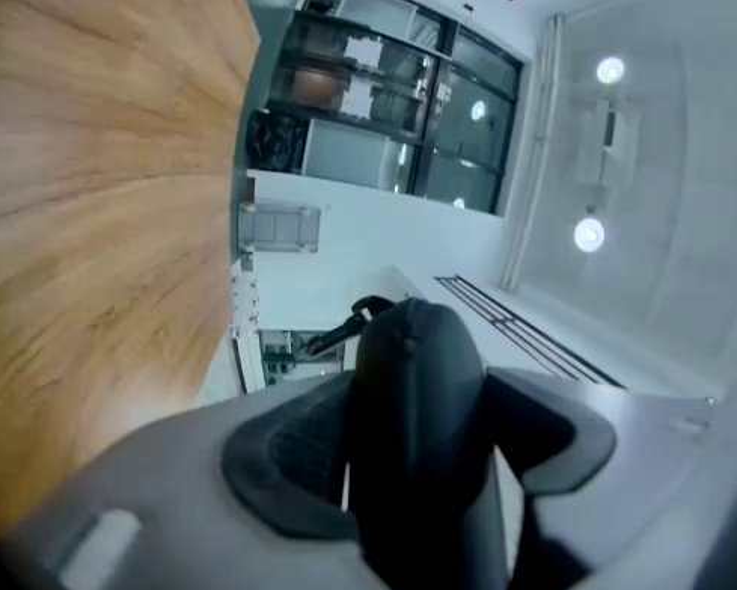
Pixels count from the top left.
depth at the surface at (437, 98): 2.61 m
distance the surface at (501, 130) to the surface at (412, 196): 2.44 m
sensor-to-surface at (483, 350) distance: 1.70 m
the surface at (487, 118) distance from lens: 2.98 m
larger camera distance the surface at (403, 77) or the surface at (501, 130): the surface at (501, 130)
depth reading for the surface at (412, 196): 3.10 m
